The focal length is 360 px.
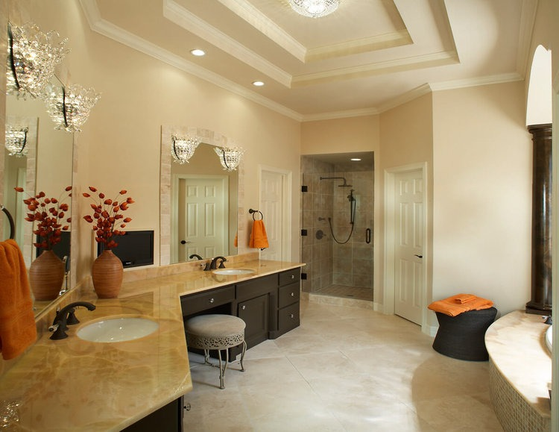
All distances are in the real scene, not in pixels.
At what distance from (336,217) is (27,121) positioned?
5.75m

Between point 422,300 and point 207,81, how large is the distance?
3424 millimetres

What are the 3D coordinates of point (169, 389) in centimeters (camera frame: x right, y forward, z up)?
(-35, 114, -55)

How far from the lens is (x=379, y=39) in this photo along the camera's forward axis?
352cm

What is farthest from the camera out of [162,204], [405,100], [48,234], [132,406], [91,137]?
[405,100]

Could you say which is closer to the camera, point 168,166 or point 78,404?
point 78,404

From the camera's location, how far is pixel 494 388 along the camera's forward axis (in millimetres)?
2529

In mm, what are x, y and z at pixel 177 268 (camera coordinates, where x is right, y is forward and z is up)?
(-939, 3357, -489)

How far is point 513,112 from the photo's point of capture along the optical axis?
3.73 meters

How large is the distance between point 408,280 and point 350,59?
2705mm

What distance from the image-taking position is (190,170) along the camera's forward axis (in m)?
3.52

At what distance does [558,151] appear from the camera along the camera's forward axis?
152 centimetres

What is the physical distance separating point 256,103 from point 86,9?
7.49 ft

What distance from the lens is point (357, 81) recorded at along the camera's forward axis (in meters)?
3.99

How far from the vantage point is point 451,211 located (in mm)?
3979

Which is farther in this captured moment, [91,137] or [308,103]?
[308,103]

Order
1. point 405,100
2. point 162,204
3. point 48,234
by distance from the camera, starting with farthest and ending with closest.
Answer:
point 405,100
point 162,204
point 48,234

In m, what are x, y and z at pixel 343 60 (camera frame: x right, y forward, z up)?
(0.66, 3.76, 1.60)

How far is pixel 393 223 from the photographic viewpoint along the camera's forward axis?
15.8 feet

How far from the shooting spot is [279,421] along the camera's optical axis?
2.33 meters

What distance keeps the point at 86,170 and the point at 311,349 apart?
8.38ft

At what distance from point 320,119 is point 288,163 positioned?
0.84m

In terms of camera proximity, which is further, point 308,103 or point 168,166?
point 308,103
